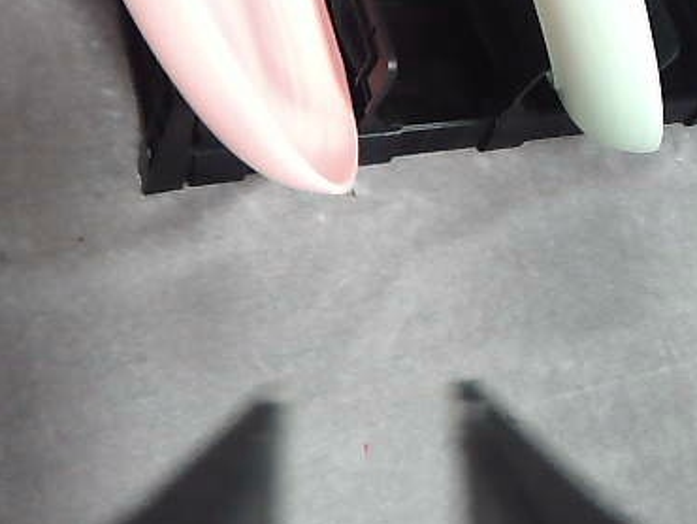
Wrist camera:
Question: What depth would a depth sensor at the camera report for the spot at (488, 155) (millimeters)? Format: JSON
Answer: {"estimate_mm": 414}

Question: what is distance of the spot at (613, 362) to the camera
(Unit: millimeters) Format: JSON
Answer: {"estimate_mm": 398}

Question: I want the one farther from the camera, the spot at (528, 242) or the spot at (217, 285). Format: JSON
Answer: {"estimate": "spot at (528, 242)"}

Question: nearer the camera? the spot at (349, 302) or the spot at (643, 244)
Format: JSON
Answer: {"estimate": "spot at (349, 302)"}

